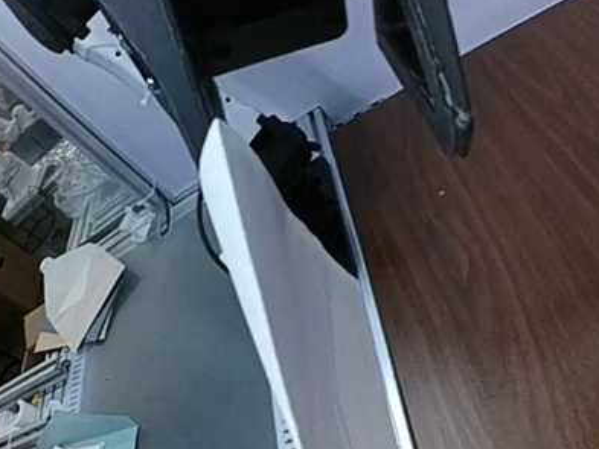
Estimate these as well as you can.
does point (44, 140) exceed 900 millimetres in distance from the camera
Yes

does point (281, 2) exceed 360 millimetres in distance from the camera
No

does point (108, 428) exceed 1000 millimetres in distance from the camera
No

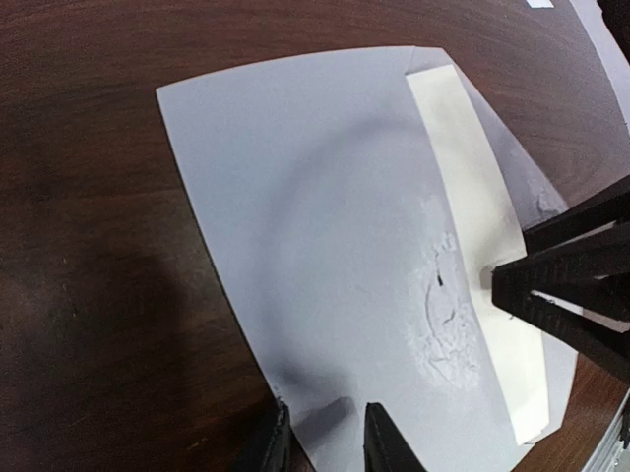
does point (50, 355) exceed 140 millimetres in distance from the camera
No

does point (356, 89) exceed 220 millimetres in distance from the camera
No

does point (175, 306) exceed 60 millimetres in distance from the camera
Yes

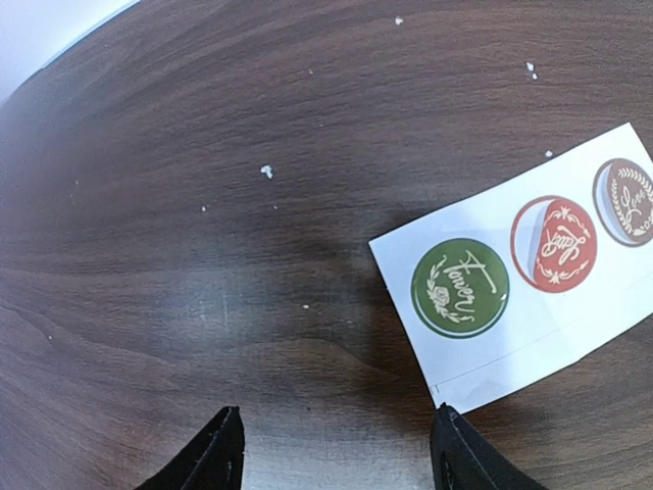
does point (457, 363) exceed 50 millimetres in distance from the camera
Yes

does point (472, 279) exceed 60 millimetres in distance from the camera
Yes

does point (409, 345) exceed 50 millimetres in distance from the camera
Yes

